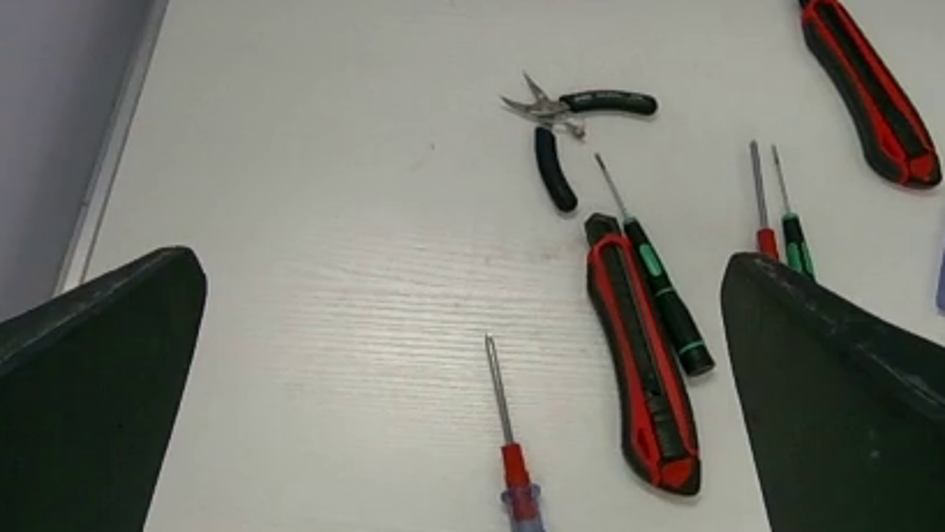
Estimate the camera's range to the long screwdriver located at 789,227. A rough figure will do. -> 53 centimetres
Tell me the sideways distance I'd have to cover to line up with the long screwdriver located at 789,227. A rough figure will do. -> 18 centimetres to the right
